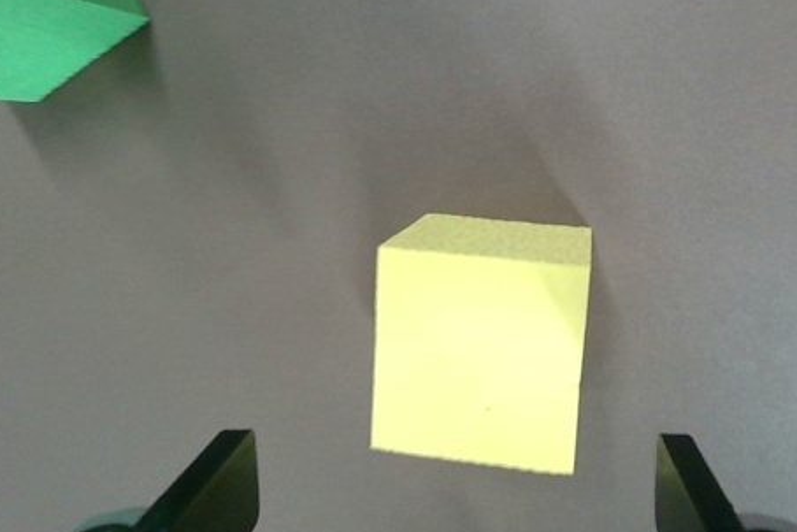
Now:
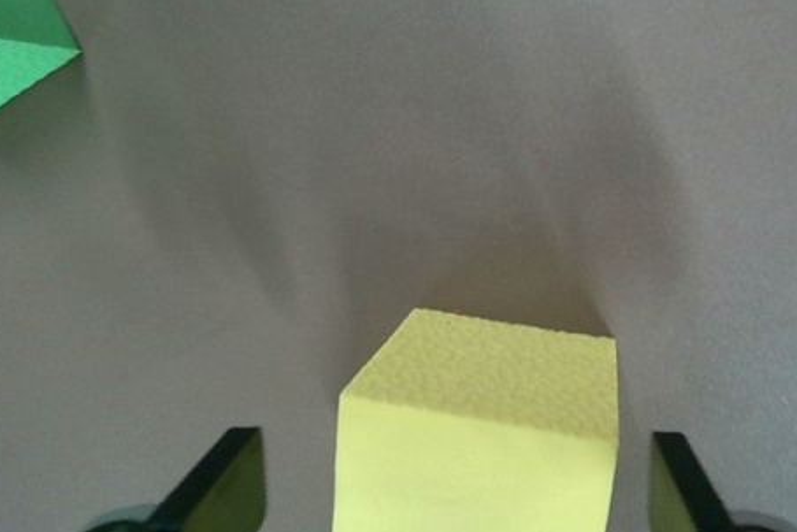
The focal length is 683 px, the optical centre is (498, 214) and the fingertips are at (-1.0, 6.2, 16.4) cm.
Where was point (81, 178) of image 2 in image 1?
[149, 124]
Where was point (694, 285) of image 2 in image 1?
[649, 178]
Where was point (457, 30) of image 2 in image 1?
out of view
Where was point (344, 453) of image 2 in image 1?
[383, 294]
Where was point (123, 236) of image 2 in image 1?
[184, 172]
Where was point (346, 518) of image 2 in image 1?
[385, 348]
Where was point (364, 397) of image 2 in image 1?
[398, 249]
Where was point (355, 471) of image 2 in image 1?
[391, 310]
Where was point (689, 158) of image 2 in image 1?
[641, 77]
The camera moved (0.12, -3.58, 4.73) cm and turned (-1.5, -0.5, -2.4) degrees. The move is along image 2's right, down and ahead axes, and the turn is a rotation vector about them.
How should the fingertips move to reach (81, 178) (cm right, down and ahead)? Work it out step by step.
In image 1: (149, 124)
Lens distortion: small
With the camera's turn undone = (149, 124) rotated by (1.5, 0.5, 2.4) degrees = (160, 92)
Disparity in y = 92 - 178 = -86 px
Pixels from centre = 92 - 214 = -122 px
Depth = (focal length * move down - pixels from centre * move ahead) / disparity = (683 * (-3.58) - (-122) * 4.73) / (-86) = (-2445.14 - (-577.06)) / (-86) = -1868.08 / (-86) = 21.7 cm
Right of the camera: about -13.4 cm
Down from the camera: about -1.2 cm
From the fingertips = (right, down, depth) - fingertips = (-13.4, -1.2, 21.7) - (-1.0, 6.2, 16.4) = (-12.4, -7.4, 5.3) cm
If I closed now, would that point be between the fingertips? no
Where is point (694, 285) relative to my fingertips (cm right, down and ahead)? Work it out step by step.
In image 1: (649, 178)
Lens distortion: small
With the camera's turn undone = (649, 178) rotated by (1.5, 0.5, 2.4) degrees = (657, 166)
Disparity in y = 166 - 285 = -119 px
Pixels from centre = 166 - 214 = -48 px
Depth = (focal length * move down - pixels from centre * move ahead) / disparity = (683 * (-3.58) - (-48) * 4.73) / (-119) = (-2445.14 - (-227.04)) / (-119) = -2218.1 / (-119) = 18.6 cm
Right of the camera = (x - centre x) * depth / focal length = (694 - 498) * 18.6 / 683 = 5.3 cm
Down from the camera = (y - centre y) * depth / focal length = (285 - 214) * 18.6 / 683 = 1.9 cm
From the fingertips = (right, down, depth) - fingertips = (5.3, 1.9, 18.6) - (-1.0, 6.2, 16.4) = (6.3, -4.3, 2.2) cm
If I closed now, would that point be between the fingertips? no
